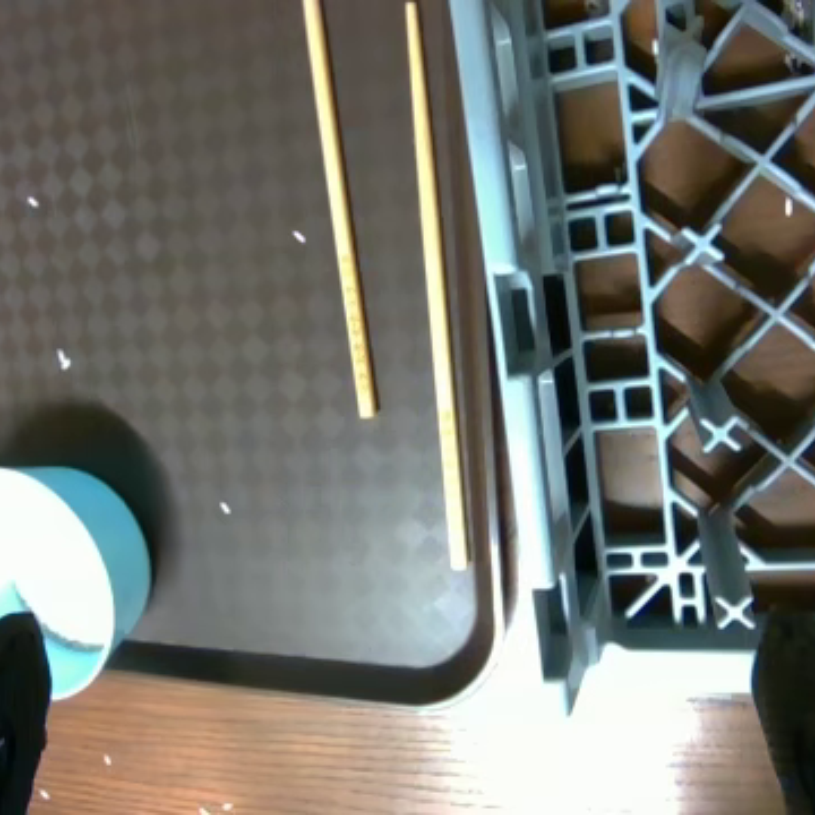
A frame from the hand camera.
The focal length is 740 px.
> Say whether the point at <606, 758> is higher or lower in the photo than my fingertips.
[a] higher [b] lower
[b] lower
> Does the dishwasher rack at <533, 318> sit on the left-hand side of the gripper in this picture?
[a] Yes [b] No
[b] No
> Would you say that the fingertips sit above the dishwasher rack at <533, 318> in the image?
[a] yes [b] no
[b] no
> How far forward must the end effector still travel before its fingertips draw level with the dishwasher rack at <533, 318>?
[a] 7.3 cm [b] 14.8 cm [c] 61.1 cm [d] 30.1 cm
[b] 14.8 cm
